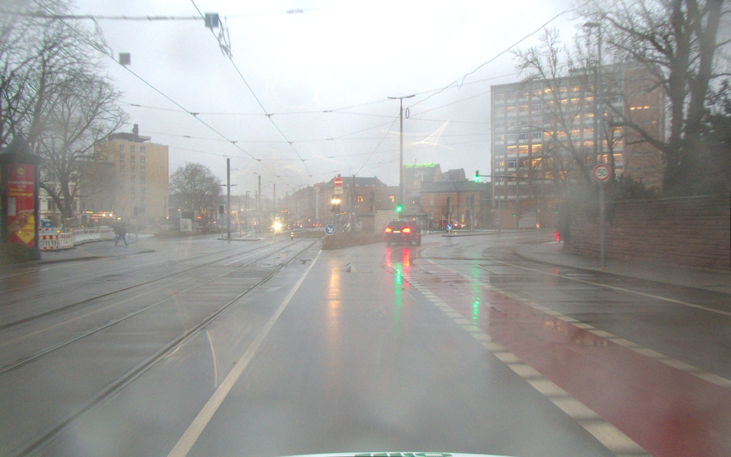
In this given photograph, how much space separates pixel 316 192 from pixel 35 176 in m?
15.4

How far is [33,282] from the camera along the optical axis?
26.6m

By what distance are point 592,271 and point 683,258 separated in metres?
3.04

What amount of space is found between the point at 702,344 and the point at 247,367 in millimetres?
5940

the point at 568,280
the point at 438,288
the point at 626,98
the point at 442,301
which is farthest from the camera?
the point at 626,98

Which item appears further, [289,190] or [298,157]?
[298,157]

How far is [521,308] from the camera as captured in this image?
11.4 meters

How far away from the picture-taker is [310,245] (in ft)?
121

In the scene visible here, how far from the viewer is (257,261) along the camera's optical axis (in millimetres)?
36584

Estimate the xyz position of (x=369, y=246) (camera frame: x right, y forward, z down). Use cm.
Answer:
(-15, 3715, 128)

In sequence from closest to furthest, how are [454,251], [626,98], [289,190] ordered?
1. [626,98]
2. [289,190]
3. [454,251]

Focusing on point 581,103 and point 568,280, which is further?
point 581,103

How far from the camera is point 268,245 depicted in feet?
121

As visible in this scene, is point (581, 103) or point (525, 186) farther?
point (581, 103)

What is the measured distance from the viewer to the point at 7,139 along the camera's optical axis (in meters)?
24.2

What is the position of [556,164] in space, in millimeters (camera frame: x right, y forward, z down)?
(6866, 22868, -2131)

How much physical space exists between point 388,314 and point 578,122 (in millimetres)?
17916

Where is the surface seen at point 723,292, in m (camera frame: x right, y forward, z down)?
(8.19, 14.32, 1.50)

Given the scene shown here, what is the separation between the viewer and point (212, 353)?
7246 millimetres

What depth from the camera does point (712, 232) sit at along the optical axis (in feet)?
64.9

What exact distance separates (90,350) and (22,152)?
20.9 metres

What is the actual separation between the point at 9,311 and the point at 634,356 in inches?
397

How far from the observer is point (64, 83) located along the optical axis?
25116mm
